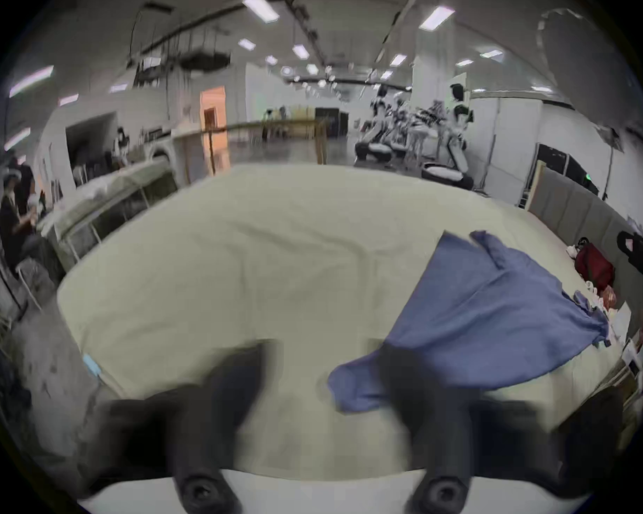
Q1. camera to point (164, 357) distance pls
Roughly is fine. Tell me briefly.
A1. About 180 mm.

Q2. Let me know how far beyond point (279, 392) point (456, 198) sits along the viewing direction. Roughly is fine. Tell me briefly.
A2. 569 mm, approximately.

Q3. How far apart are point (456, 198) and point (279, 392) in real space, point to point? Roughly is fine. Tell me briefly.
A3. Somewhere around 959 mm.

Q4. What's the z-distance of point (371, 325) from the camera? Roughly is fine. Answer in a sentence.
A4. I'd say 243 mm.

Q5. How far back from the lens is point (448, 132)? Roughly is fine. Tell me briefly.
A5. Roughly 1809 mm from the viewpoint.

